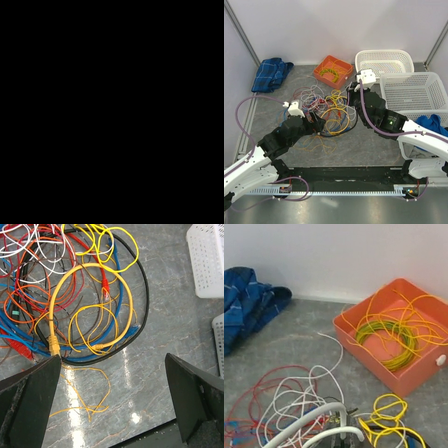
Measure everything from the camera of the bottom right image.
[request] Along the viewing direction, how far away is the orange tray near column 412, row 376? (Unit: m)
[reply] I'd estimate 0.542 m.
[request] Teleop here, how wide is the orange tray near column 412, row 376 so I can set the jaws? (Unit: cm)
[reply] That'd be about 19.7 cm.
